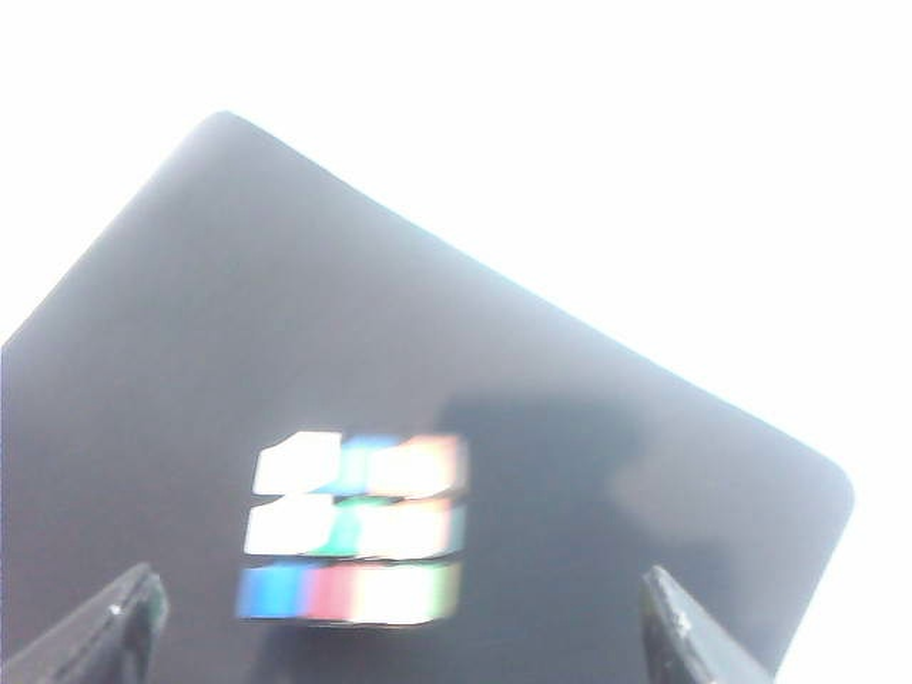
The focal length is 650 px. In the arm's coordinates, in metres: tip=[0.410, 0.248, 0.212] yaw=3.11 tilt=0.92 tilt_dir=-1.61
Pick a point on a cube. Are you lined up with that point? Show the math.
Cube: at (358, 527)
Going straight down, the gripper lands at: (433, 591)
Error right in the image ≈ -0.026 m
Error up in the image ≈ 0.019 m
Image right, in the arm's axes = (cos(yaw), sin(yaw)) = (cos(3.11), sin(3.11)) = (-1.000, 0.032)
Image up, in the arm's axes = (-sin(yaw), cos(yaw)) = (-0.032, -1.000)
Move = error right · image right + error up · image up = -0.026 · (-1.000, 0.032) + 0.019 · (-0.032, -1.000) = (0.025, -0.020) m
Goal = tip + move = (0.410, 0.248) + (0.025, -0.020) = (0.435, 0.228) m
Length of the move = √(0.025² + (-0.020)²) = 0.032 m
Lined up (within 0.02 m)? 0.032 ≥ 0.02, so no
